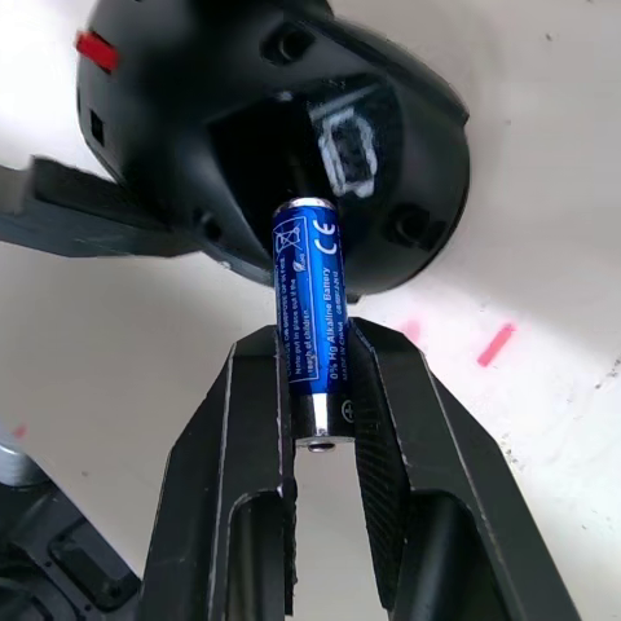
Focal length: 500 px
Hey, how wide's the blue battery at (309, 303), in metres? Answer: 0.013m
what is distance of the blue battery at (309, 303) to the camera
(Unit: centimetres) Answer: 9.4cm
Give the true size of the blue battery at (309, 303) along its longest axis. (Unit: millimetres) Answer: 49mm
